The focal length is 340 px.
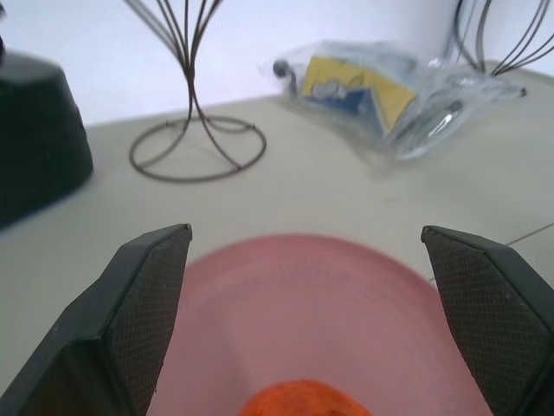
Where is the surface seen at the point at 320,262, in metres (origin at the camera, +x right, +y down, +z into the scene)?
(0.032, 0.039, 0.249)

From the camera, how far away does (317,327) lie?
0.700 ft

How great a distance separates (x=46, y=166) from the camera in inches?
11.81

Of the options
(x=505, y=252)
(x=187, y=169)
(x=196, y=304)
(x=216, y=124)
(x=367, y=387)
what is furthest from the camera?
(x=216, y=124)

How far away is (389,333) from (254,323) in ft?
0.272

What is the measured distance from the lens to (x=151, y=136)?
0.426 metres

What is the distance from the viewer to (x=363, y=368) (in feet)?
0.627

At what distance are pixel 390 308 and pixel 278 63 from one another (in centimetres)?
43.1

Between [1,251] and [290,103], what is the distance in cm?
41.0

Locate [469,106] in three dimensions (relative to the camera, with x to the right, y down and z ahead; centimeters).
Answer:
(23.0, -12.4, 40.4)

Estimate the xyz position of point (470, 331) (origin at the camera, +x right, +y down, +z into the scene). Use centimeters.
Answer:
(4.4, 2.8, 7.7)

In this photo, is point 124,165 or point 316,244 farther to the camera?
point 124,165

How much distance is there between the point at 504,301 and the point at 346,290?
168mm

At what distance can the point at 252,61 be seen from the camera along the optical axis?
0.509 m

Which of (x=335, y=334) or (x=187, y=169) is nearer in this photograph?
(x=335, y=334)

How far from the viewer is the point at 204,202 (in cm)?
32.4

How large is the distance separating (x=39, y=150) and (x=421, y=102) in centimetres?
37.9

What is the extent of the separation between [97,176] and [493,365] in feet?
1.245

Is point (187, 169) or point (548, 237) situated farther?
point (187, 169)

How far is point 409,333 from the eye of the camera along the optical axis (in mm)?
204

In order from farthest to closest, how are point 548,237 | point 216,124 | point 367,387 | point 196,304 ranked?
point 216,124
point 548,237
point 196,304
point 367,387

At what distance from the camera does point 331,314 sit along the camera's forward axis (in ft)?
0.721

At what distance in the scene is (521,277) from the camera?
0.068 metres
